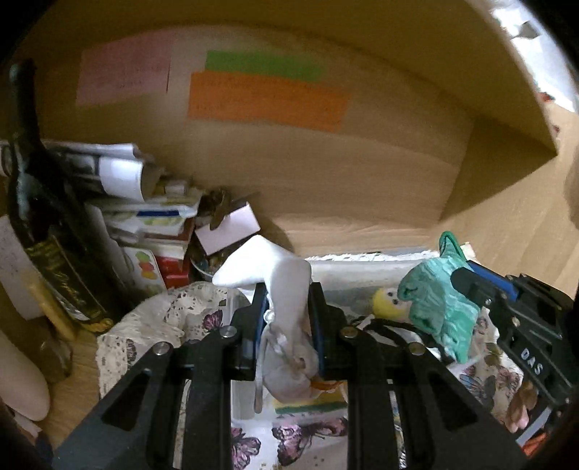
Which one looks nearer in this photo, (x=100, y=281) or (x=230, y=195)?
(x=100, y=281)

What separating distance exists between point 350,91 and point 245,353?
10.85 inches

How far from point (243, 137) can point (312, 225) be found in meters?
0.149

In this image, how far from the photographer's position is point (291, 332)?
0.083 metres

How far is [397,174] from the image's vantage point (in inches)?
11.54

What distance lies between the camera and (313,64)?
7.75 inches

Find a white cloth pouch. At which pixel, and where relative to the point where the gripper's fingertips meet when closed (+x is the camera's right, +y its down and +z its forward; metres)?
(286, 289), offset (0.000, -0.010, -0.029)

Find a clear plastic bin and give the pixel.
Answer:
(347, 269)

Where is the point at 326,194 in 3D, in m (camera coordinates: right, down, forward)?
(0.051, -0.054, 0.285)

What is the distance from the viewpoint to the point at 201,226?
23.8 cm

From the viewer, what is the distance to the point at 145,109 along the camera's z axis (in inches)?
7.28

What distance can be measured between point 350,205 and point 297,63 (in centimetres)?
19.9

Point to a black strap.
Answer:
[391,327]

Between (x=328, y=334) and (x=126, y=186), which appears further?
(x=126, y=186)

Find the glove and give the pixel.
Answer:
(438, 304)

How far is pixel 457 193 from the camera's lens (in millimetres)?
352

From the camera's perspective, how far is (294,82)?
0.206m

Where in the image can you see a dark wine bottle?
(40,224)

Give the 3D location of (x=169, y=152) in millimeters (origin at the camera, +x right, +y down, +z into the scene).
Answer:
(-136, -96, 219)

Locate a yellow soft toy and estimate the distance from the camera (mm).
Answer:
[385, 302], 250 mm

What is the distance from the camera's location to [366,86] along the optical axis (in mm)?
217

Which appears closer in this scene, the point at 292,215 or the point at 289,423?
the point at 289,423

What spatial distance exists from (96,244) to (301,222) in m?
0.247
